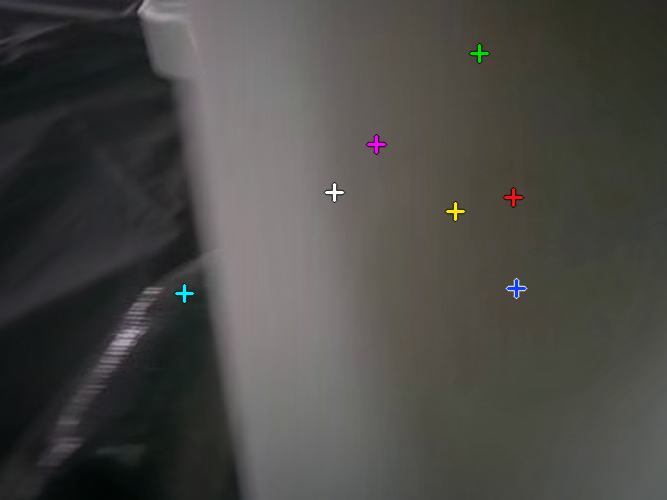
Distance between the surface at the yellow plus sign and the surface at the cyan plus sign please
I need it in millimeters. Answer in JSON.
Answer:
{"answer_mm": 38}
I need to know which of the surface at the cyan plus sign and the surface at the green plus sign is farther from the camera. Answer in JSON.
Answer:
{"answer": "surface at the cyan plus sign"}
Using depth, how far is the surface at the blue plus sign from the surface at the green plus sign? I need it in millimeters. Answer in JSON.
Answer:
{"answer_mm": 20}
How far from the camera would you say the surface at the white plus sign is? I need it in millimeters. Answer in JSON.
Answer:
{"answer_mm": 54}
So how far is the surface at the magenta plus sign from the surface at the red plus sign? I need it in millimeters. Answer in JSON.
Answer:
{"answer_mm": 12}
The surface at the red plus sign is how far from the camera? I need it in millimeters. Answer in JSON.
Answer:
{"answer_mm": 49}
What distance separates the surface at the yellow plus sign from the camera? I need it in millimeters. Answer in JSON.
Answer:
{"answer_mm": 51}
